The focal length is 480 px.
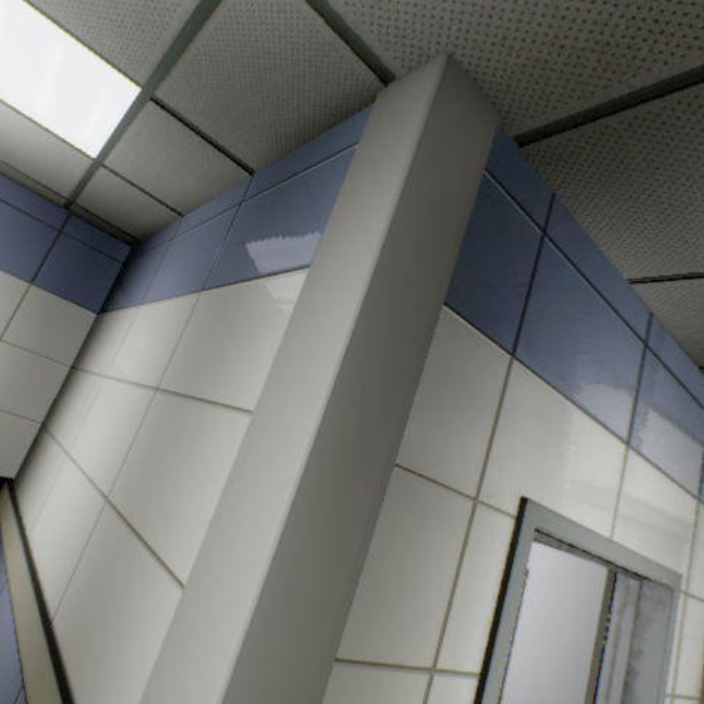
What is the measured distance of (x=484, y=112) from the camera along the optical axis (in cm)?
155

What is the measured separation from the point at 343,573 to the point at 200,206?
2444 millimetres

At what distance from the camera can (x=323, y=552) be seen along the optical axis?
115 cm

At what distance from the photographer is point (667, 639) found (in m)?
2.52

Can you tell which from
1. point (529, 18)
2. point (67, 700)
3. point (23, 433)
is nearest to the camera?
point (529, 18)

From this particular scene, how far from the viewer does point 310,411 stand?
3.81ft

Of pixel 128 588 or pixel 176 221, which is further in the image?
pixel 176 221

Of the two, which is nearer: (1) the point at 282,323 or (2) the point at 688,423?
(1) the point at 282,323

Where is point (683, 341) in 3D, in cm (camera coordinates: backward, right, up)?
(-267, 171, 6)

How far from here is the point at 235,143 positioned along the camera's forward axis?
217cm

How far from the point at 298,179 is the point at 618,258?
1410 millimetres

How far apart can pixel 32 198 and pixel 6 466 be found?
2.15m

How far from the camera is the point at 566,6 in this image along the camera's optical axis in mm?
1228

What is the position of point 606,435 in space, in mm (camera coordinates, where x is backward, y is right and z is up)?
(-2180, 1078, -353)

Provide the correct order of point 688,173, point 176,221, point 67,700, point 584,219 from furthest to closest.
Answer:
1. point 176,221
2. point 584,219
3. point 688,173
4. point 67,700

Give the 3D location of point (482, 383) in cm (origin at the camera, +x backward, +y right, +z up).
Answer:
(-160, 42, -10)

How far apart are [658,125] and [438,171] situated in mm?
674

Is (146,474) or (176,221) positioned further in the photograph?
(176,221)

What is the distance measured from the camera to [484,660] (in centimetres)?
160

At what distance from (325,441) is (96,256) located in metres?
3.67

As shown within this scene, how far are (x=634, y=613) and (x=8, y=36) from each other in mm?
4052

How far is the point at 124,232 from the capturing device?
382 cm

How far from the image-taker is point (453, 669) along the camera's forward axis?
59.8 inches
